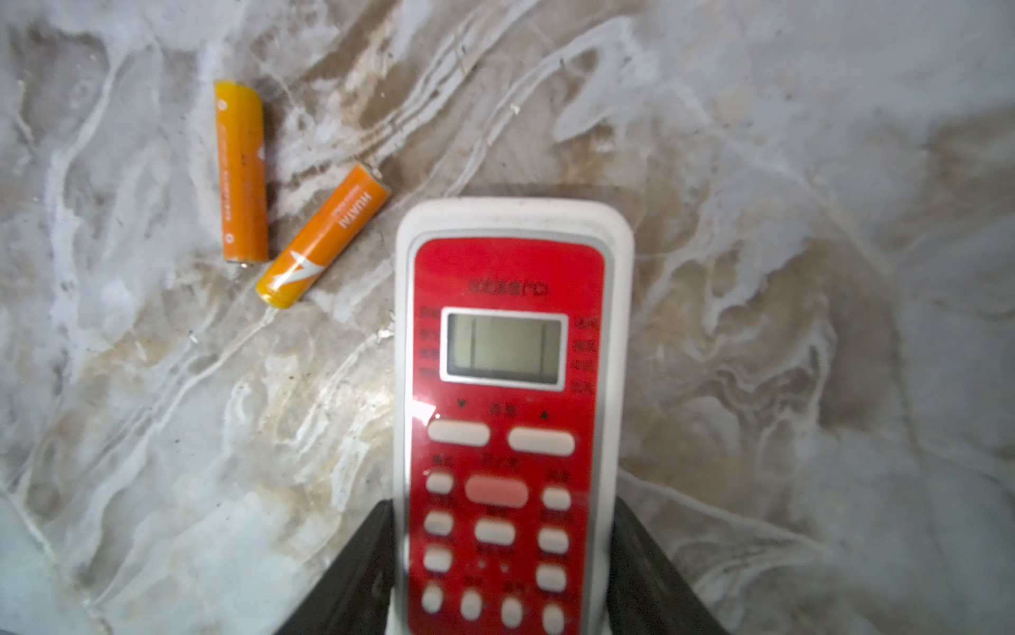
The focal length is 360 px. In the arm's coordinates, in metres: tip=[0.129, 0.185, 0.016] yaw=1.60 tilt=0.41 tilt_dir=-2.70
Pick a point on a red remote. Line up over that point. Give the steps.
Red remote: at (508, 352)
Where the gripper would land: (495, 518)
Offset right in the picture ≈ 0.005 m
Offset up in the picture ≈ 0.044 m
Picture right, in the arm's axes = (cos(yaw), sin(yaw)) = (cos(1.60), sin(1.60)) = (-0.029, 1.000)
Picture up, in the arm's axes = (-sin(yaw), cos(yaw)) = (-1.000, -0.029)
Move = offset right × picture right + offset up × picture up = 0.005 × (-0.029, 1.000) + 0.044 × (-1.000, -0.029) = (-0.044, 0.004) m
Target = tip + move = (0.129, 0.185) + (-0.044, 0.004) = (0.085, 0.189) m
Length of the move = √((-0.044)² + 0.004²) = 0.044 m
Lined up before the move (within 0.02 m)? 0.044 ≥ 0.02, so no
